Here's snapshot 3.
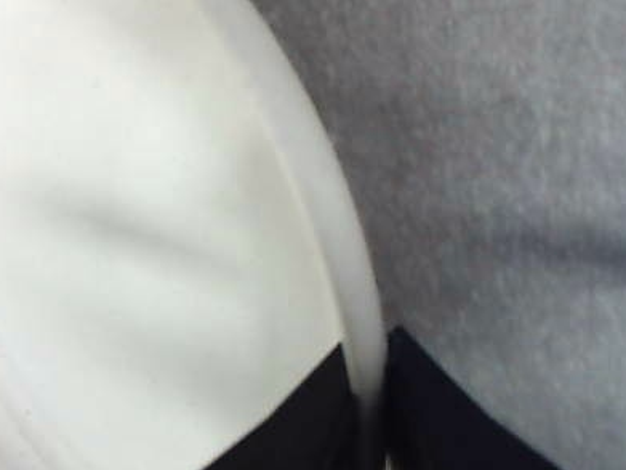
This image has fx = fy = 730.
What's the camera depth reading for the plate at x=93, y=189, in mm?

I'd estimate 167 millimetres.

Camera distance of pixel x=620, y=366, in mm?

Estimated at 166 millimetres.

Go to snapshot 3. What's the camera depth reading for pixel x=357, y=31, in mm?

Roughly 180 millimetres.

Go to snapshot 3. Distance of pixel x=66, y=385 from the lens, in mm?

Roughly 199 millimetres.

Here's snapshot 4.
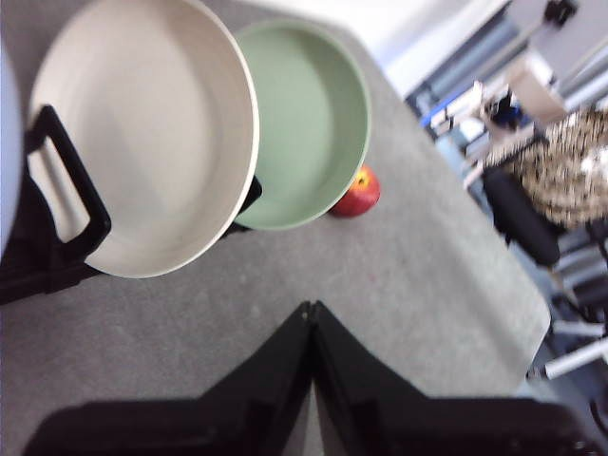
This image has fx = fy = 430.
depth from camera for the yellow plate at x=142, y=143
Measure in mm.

334 millimetres from the camera.

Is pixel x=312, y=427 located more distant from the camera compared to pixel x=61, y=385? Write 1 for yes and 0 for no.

1

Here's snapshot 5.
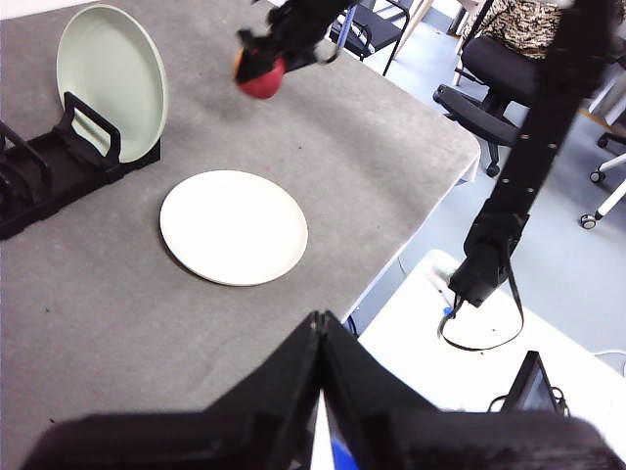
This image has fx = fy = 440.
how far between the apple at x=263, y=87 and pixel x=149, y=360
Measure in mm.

Close to 401 millimetres.

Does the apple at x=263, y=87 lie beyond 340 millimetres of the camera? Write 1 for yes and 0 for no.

1

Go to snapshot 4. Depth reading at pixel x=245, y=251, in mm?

Roughly 455 millimetres.

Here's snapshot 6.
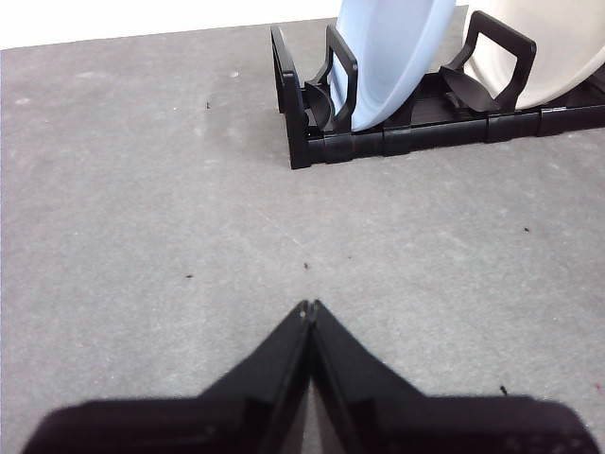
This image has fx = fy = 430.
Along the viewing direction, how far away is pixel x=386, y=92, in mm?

Pixel x=386, y=92 sits about 332 millimetres away.

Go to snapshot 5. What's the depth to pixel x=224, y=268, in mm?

Its depth is about 578 millimetres.

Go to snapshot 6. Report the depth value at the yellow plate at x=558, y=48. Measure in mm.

It's about 356 millimetres away.

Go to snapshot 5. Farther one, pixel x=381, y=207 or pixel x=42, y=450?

Farther: pixel x=381, y=207

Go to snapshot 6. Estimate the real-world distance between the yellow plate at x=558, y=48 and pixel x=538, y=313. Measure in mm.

Roughly 245 millimetres.

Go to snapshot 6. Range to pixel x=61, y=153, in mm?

It's roughly 382 millimetres from the lens.

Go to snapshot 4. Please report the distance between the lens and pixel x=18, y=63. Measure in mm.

Depth: 412 millimetres.

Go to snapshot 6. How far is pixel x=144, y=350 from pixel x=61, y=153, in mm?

I'd say 243 millimetres.

